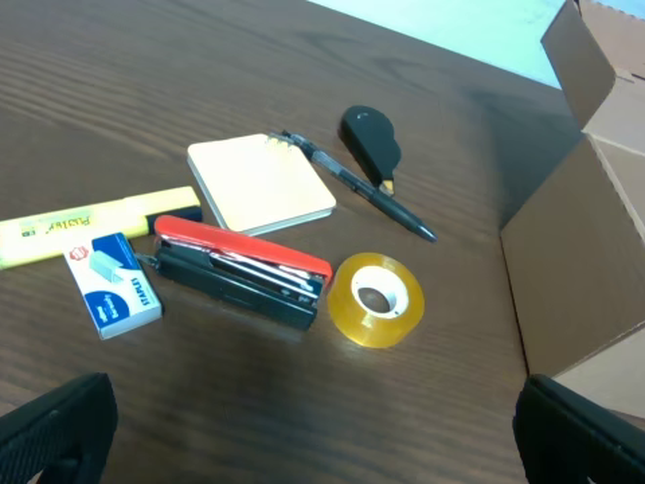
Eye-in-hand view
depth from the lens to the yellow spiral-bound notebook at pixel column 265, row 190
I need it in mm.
It's about 294 millimeters away.
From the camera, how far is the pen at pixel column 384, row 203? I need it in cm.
Roughly 32.4 centimeters from the viewpoint.
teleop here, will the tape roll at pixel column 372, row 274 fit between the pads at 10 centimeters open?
yes
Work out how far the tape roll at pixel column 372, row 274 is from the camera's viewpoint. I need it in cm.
The camera is 26.6 centimeters from the tape roll at pixel column 372, row 274.
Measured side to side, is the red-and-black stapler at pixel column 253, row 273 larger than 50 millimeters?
no
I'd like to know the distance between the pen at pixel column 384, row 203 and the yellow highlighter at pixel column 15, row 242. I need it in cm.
Estimated: 23.1 centimeters.
